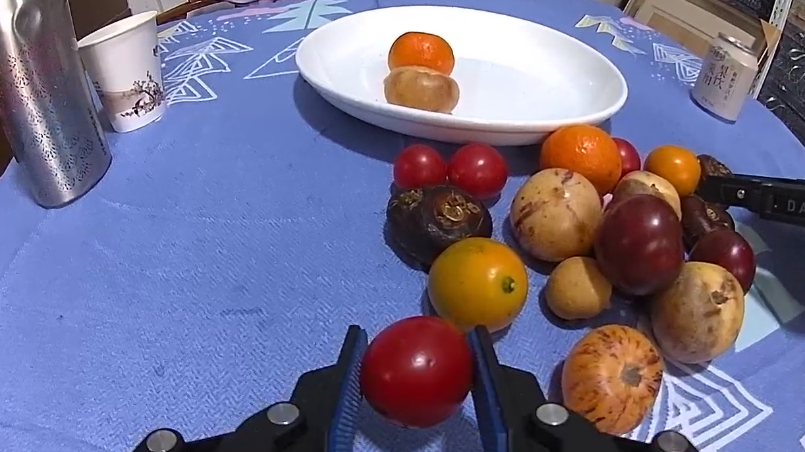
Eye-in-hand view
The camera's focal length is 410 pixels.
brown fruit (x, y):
(421, 89)
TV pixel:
Not in view
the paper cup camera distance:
223mm
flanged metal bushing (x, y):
Not in frame
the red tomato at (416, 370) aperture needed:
30mm
